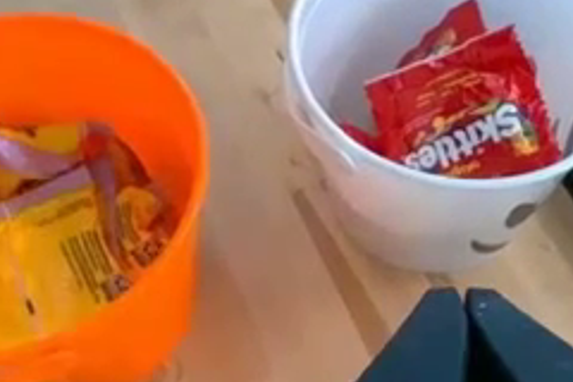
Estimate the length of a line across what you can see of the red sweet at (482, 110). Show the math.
True size ≈ 7.6 cm
Endpoints: (381, 141), (539, 93)
Size in pixels = √((539 − 381)² + (141 − 93)²) = 165 px
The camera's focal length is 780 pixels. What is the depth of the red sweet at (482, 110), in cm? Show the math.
Depth = focal length × true size / size in pixels = 780 × 7.6 / 165 = 35.9 cm
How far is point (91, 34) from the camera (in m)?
0.316
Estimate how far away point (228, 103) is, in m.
0.440
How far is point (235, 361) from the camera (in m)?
0.365
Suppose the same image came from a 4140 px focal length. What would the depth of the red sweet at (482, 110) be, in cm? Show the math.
Depth = focal length × true size / size in pixels = 4140 × 7.6 / 165 = 190.7 cm
